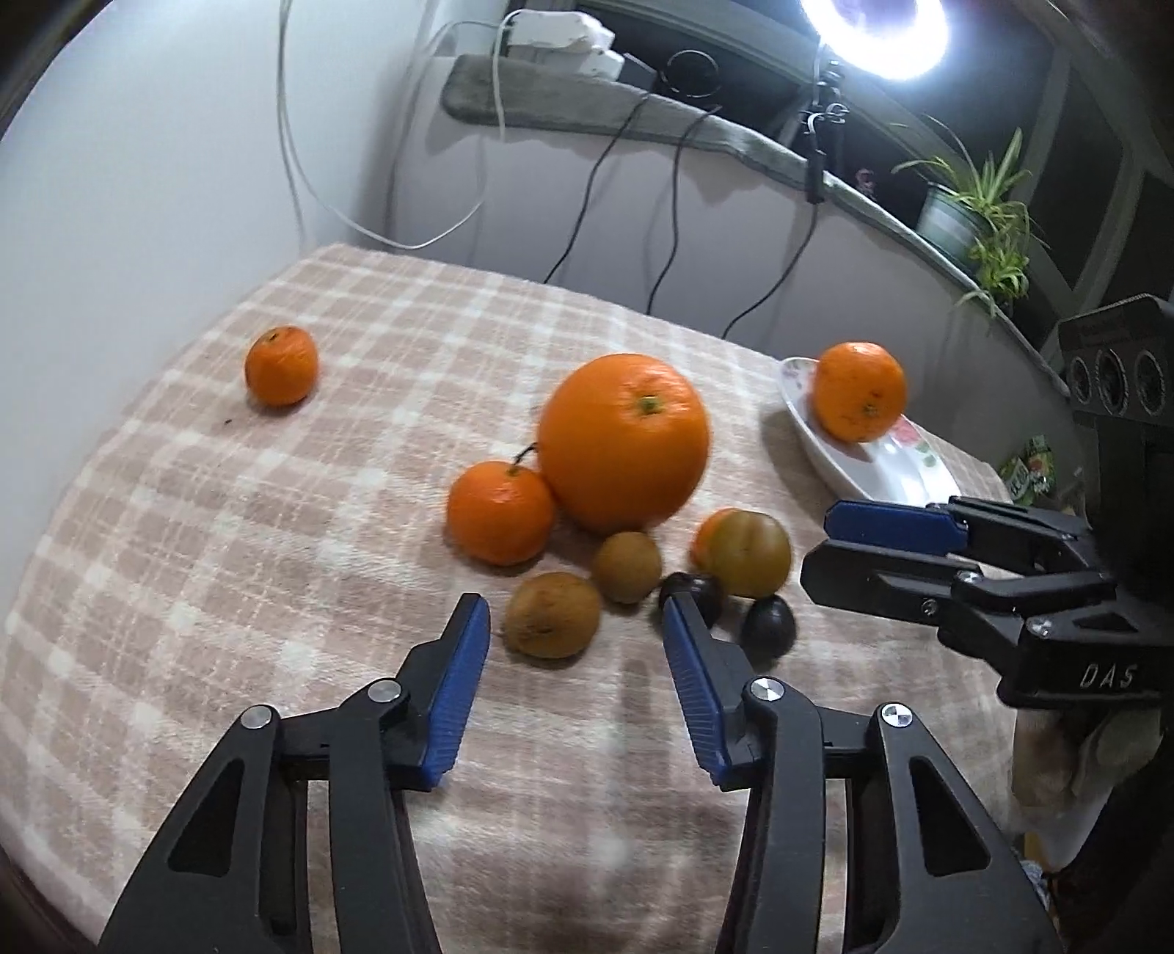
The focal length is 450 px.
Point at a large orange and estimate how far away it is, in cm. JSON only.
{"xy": [621, 428], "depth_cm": 13.5}
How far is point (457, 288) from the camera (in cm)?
29.4
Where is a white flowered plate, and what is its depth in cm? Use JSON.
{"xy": [899, 468], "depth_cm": 28.8}
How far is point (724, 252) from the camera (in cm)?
46.1
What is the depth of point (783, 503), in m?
0.232
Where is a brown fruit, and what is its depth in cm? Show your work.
Position in the image: (552, 614)
Edge pixels: (506, 608), (599, 621)
Apparent span = √((599 - 506)² + (621 - 608)²) = 94 px
Real span ≈ 2.8 cm
Distance = focal length × real span / apparent span = 450 × 2.8 / 94 = 13.4 cm
